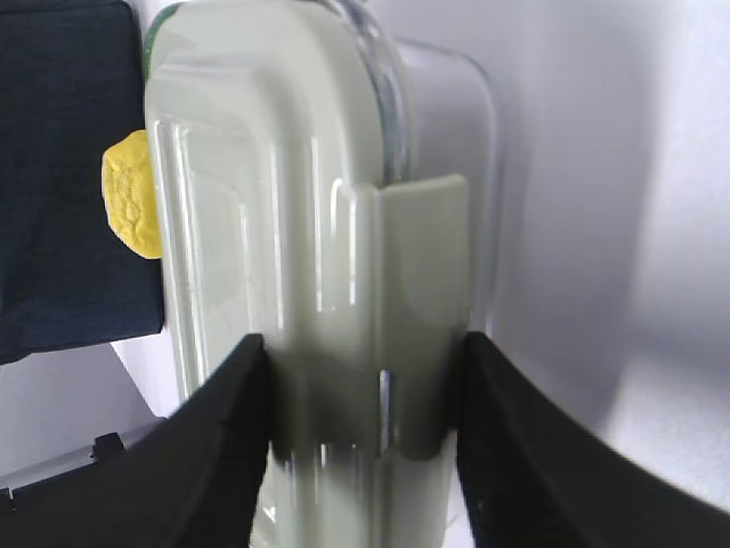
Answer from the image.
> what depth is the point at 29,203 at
About 332 mm
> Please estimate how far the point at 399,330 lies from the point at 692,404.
About 60 mm
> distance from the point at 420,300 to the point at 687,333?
About 52 mm
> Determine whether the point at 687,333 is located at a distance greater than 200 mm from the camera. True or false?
False
